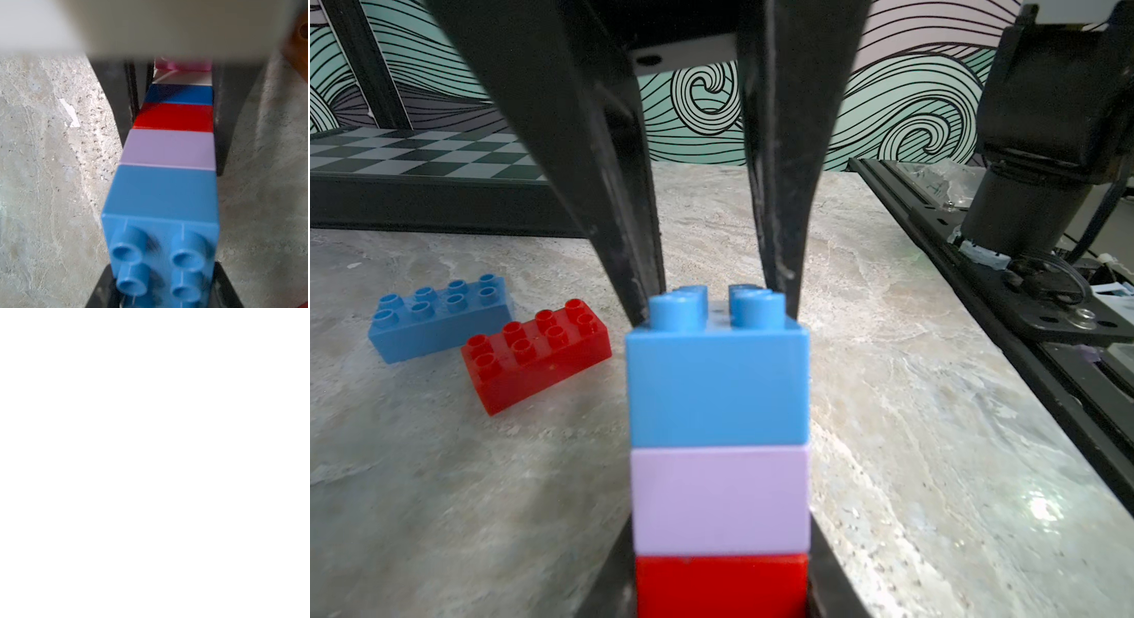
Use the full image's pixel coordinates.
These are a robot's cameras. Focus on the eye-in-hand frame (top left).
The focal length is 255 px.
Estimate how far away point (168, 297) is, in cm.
8.2
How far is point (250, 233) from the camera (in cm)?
15.6
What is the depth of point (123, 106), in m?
0.11
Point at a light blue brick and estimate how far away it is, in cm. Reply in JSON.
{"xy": [162, 199], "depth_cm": 7.3}
